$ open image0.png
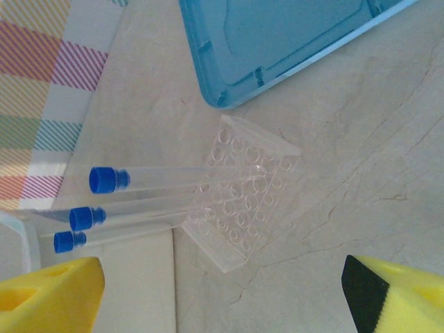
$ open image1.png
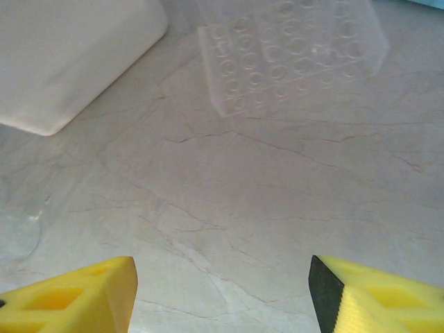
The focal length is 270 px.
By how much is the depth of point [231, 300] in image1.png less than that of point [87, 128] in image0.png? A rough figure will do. 36 centimetres
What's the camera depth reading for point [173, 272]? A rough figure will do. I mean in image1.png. 23 centimetres
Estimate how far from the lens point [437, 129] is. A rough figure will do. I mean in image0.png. 18 centimetres
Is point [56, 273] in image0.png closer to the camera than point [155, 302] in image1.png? yep
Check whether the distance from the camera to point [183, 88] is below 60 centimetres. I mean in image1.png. yep
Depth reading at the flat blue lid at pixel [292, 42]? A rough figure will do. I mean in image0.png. 24 centimetres
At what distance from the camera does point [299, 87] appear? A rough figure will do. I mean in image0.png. 24 centimetres
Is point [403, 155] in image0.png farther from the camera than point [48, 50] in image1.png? nope
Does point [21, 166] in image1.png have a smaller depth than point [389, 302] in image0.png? nope
